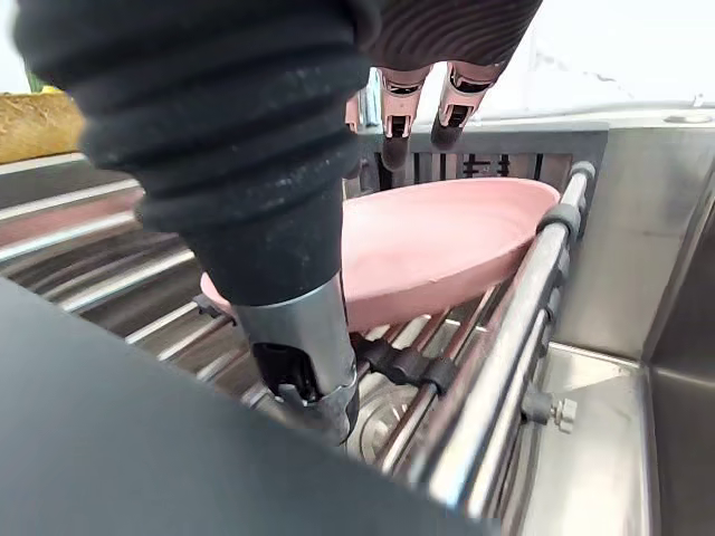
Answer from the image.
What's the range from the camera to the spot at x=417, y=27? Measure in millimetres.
It's about 83 mm away.
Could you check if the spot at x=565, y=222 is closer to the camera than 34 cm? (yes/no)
yes
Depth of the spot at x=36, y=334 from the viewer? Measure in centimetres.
About 6.3 cm from the camera.
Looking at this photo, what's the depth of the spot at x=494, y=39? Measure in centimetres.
Somewhere near 8.9 cm.
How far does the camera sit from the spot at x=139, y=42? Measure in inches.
1.7 in, roughly.
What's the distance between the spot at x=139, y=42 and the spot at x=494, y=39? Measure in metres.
About 0.086 m apart.
